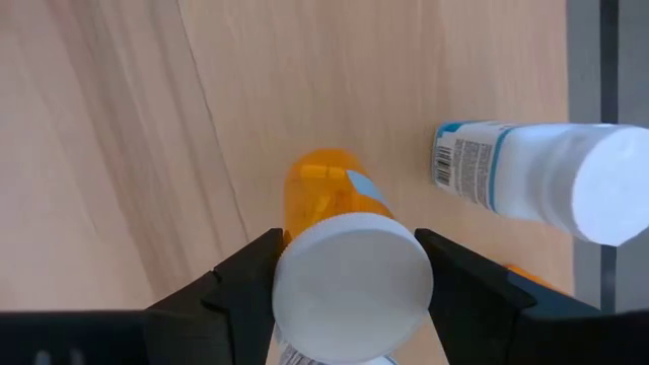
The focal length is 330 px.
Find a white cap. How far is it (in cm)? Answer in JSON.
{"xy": [352, 290], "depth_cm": 8.4}
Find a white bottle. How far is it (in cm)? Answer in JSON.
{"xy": [555, 173], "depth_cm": 10.4}
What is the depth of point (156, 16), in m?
0.183
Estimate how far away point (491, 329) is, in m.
0.067
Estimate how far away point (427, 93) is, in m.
0.172
